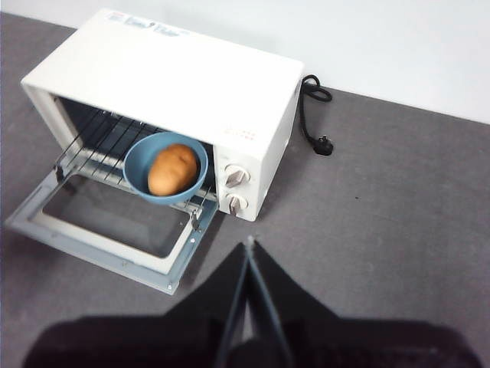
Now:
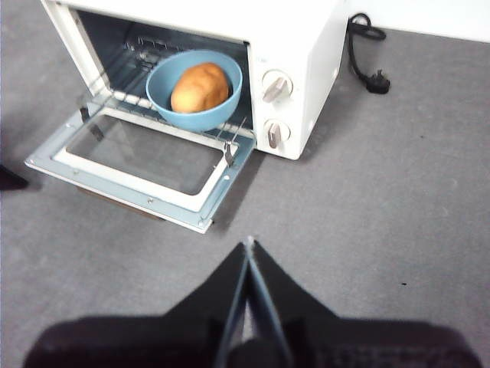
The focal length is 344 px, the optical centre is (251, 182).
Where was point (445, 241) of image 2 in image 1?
[370, 294]
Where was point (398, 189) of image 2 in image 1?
[335, 246]
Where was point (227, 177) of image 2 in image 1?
[192, 240]
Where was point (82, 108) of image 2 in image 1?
[57, 170]
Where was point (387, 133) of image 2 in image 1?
[329, 193]
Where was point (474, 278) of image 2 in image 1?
hidden
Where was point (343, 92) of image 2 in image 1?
[294, 152]
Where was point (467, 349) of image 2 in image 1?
on the gripper
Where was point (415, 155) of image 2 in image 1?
[350, 214]
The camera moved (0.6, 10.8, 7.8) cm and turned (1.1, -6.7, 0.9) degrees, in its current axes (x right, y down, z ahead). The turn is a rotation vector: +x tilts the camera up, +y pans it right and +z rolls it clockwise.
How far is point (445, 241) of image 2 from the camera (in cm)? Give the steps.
Match in image 1: (370, 294)
Lens distortion: small
Corrected for the turn = (370, 294) rotated by (-1.1, 6.7, -0.9) degrees = (420, 305)
Disparity in y = 305 − 241 = 64 px
Pixels from centre = 305 − 182 = 123 px
Depth = (focal length × move down − pixels from centre × move ahead) / disparity = (344 × 10.8 − 123 × 7.8) / 64 = (3715.2 − 959.4) / 64 = 2755.8 / 64 = 43.1 cm
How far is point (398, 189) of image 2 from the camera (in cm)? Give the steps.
Match in image 1: (335, 246)
Lens distortion: small
Corrected for the turn = (335, 246) rotated by (-1.1, 6.7, -0.9) degrees = (381, 254)
Disparity in y = 254 − 189 = 65 px
Pixels from centre = 254 − 182 = 72 px
Depth = (focal length × move down − pixels from centre × move ahead) / disparity = (344 × 10.8 − 72 × 7.8) / 65 = (3715.2 − 561.6) / 65 = 3153.6 / 65 = 48.5 cm
